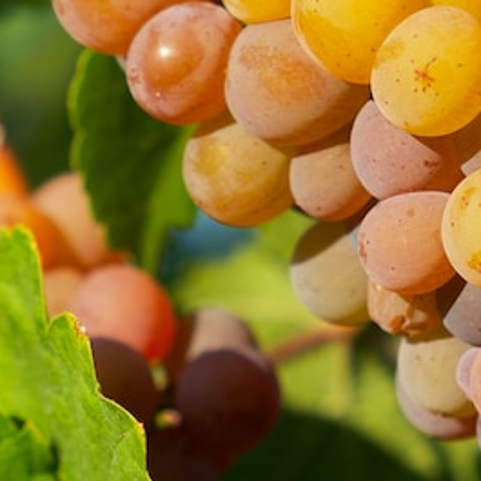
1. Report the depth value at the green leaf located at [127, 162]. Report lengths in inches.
Approximately 10.4 inches
